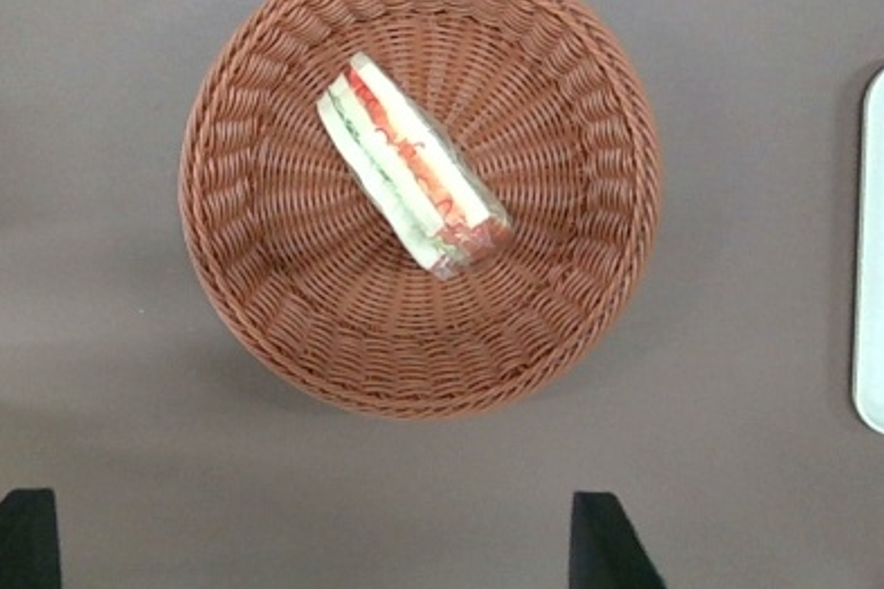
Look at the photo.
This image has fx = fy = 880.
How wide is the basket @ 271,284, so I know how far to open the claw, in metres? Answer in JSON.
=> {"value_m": 0.294}
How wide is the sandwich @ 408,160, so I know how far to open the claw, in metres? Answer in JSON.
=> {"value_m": 0.054}
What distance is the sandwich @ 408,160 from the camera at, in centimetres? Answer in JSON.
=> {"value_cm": 48.8}
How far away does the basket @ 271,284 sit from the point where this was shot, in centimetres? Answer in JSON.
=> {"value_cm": 57.8}
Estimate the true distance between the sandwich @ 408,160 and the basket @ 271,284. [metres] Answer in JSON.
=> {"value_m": 0.147}
